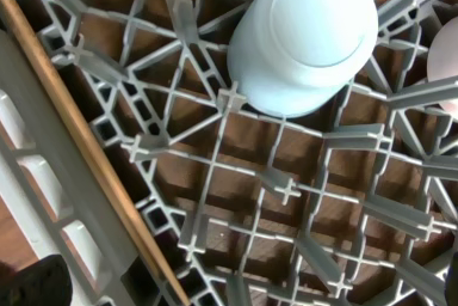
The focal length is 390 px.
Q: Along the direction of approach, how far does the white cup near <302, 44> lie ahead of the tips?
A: Still 4.0 in.
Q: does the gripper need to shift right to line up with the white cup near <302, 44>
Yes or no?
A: yes
